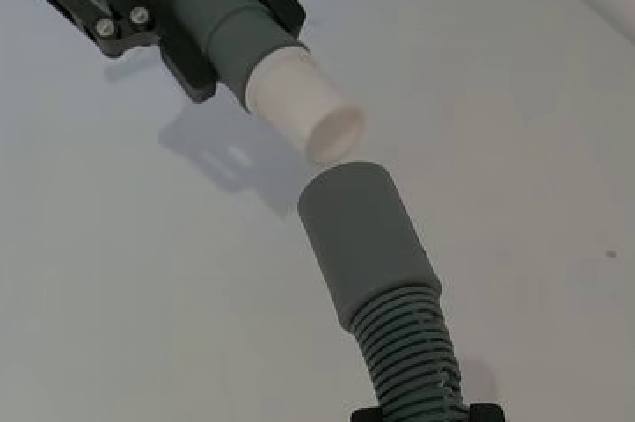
Quick question, how long is the sleeve? Use mm. Roughly is fine. Format: JSON
Answer:
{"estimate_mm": 35}
How far off is the sleeve from whoever took this picture? Use mm. Roughly is fine. Format: JSON
Answer:
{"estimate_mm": 191}
With the gripper opened to 9 mm, will the sleeve fit between the fingers? Format: JSON
Answer:
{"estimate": false}
